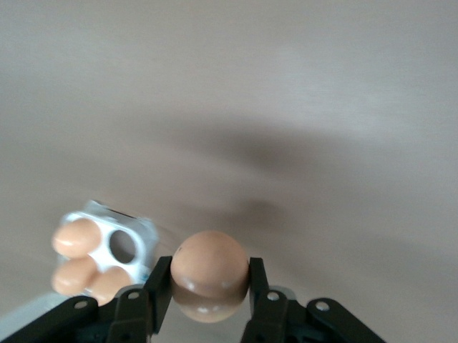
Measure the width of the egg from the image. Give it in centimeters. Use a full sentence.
Edge to edge, the egg spans 3.8 centimeters.
